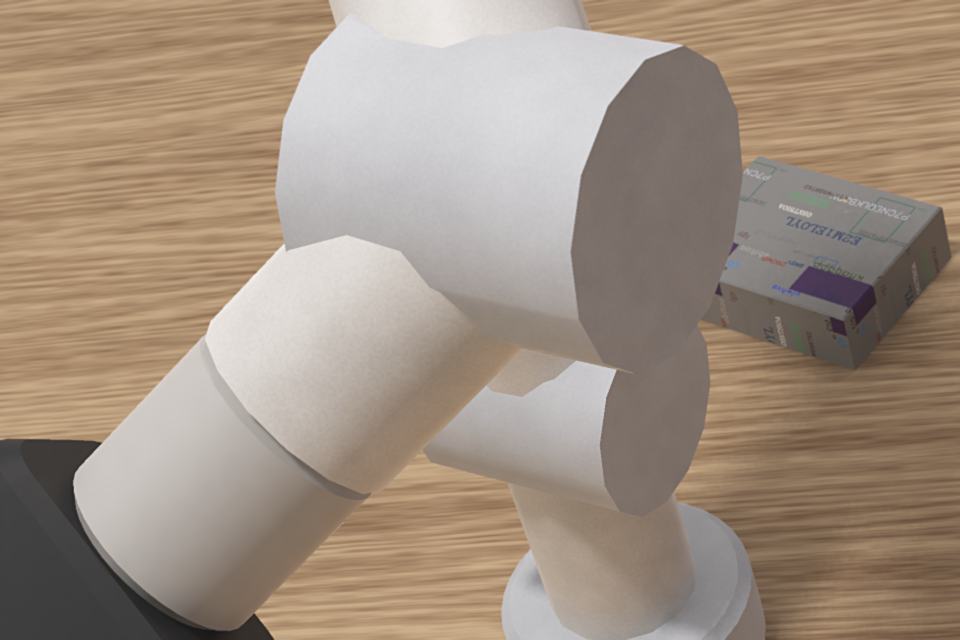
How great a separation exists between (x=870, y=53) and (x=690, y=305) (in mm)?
656

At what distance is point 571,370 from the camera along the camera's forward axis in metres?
0.870

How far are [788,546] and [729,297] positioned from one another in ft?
0.407

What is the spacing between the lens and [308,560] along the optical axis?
107.2cm

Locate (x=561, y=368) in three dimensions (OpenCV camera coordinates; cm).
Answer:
(2.6, 1.5, 87.0)

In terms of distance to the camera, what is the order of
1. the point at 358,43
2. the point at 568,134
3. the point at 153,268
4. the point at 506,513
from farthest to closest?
the point at 153,268, the point at 506,513, the point at 358,43, the point at 568,134

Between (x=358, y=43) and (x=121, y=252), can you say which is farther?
(x=121, y=252)

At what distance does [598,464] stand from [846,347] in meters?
0.227

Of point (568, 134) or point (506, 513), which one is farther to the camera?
point (506, 513)

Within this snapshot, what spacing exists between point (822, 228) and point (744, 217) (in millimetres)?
35

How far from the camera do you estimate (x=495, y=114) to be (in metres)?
0.557

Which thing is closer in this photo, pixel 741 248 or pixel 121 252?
pixel 741 248

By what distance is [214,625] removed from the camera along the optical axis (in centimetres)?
60.5

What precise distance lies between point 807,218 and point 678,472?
0.225 m

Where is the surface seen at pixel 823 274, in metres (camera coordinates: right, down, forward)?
(0.135, -0.018, 1.077)

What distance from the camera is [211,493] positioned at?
0.588 m

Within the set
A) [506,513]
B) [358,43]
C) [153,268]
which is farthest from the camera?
[153,268]

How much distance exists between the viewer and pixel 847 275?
1073 millimetres

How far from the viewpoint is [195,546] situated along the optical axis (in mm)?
592

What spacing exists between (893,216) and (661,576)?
0.737 feet

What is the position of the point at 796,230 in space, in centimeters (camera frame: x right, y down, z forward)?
(12.7, -3.6, 110.1)

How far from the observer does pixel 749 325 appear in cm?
109.8

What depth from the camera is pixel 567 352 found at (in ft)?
1.859
